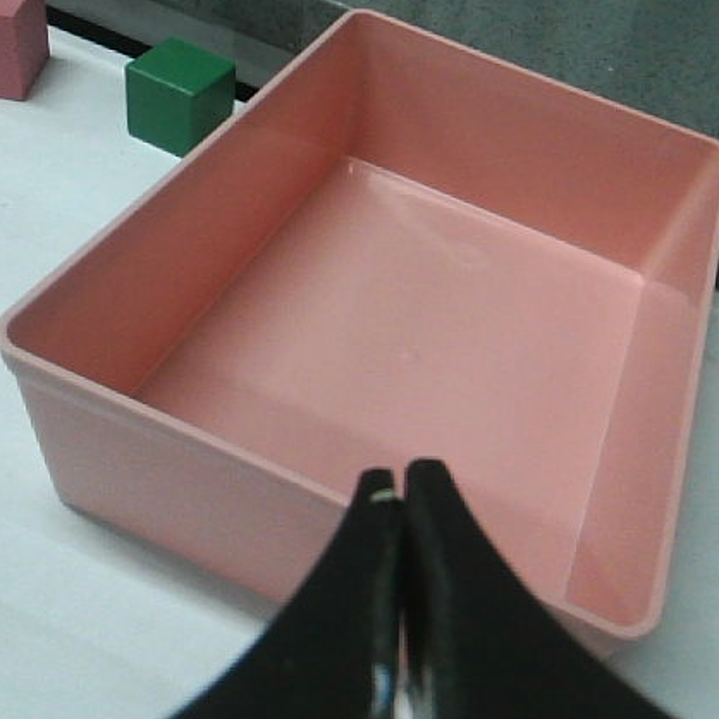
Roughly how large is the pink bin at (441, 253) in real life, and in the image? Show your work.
True size ≈ 25.7 cm
Opposite edges: (65, 264), (697, 366)
Size in the image = √((697 - 65)² + (366 - 264)²) = 640 px
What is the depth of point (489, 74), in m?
0.500
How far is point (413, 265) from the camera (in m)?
0.507
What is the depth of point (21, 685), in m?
0.306
